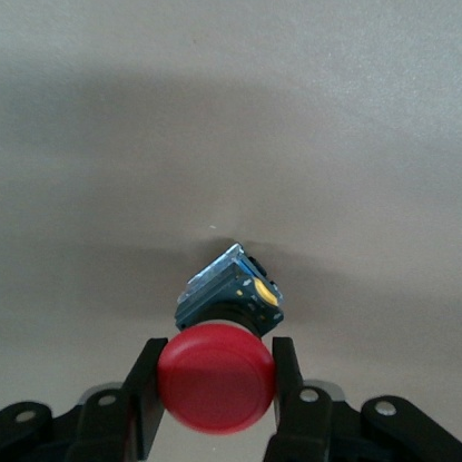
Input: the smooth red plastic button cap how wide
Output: Around 3.6 centimetres
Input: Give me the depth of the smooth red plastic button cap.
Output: Around 13.1 centimetres
